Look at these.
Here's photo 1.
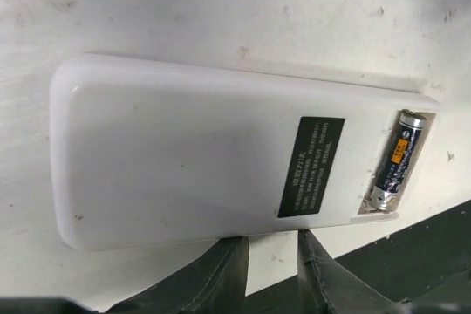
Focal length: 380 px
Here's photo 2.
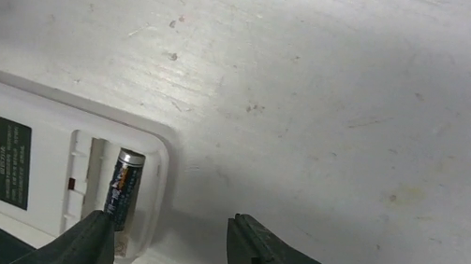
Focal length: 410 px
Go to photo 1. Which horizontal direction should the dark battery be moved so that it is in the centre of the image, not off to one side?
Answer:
Left.
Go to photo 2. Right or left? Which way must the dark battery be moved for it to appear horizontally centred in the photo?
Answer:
Right.
